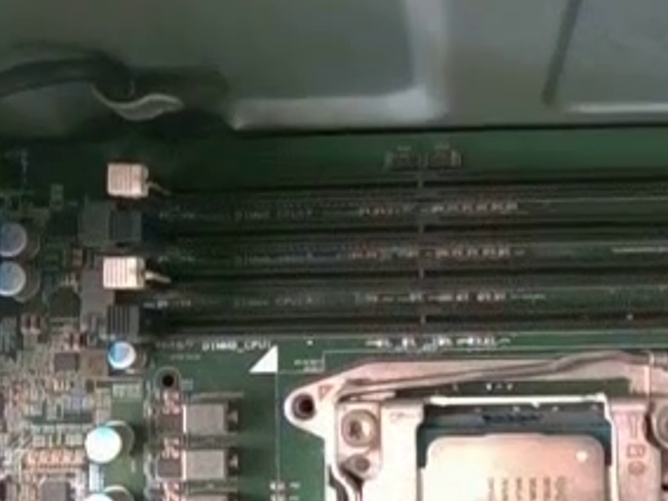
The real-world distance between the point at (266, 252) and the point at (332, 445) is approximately 1.8 inches.
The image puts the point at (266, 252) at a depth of 8.6 inches.
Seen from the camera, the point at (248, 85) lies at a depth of 8.1 inches.
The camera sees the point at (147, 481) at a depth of 8.5 inches.
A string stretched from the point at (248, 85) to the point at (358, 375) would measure 2.7 inches.
